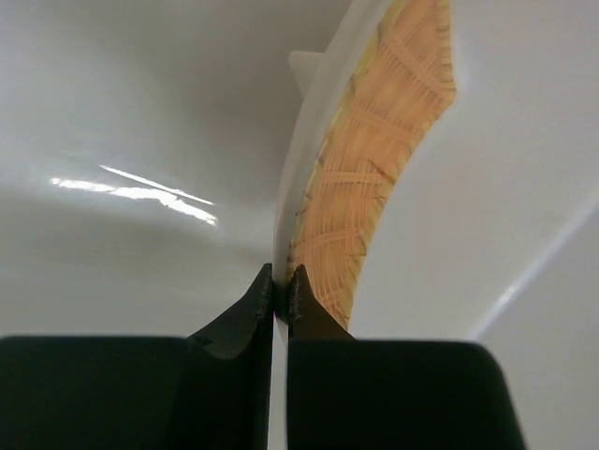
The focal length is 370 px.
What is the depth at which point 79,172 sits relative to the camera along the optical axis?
0.171 meters

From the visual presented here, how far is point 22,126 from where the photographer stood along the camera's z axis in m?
0.149

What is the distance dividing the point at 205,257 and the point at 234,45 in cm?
13.3

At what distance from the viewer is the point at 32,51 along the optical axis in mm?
137

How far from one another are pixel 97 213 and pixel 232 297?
0.130 meters

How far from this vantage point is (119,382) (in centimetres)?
3.2

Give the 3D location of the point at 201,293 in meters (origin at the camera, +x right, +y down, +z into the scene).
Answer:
(-0.071, 0.047, 0.267)

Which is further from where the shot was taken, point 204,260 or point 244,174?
point 204,260

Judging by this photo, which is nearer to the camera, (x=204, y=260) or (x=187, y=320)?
(x=204, y=260)

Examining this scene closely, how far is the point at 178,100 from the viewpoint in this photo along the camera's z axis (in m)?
0.179

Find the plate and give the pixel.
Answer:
(374, 188)

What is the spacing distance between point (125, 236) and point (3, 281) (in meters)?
0.059

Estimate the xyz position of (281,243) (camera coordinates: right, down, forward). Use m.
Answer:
(-0.006, 0.005, 0.115)

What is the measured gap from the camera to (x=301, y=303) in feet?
0.328

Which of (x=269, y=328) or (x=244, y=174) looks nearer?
(x=269, y=328)

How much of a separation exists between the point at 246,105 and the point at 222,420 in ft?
0.589

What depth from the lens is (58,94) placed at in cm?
15.0

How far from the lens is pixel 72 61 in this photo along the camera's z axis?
0.479 feet
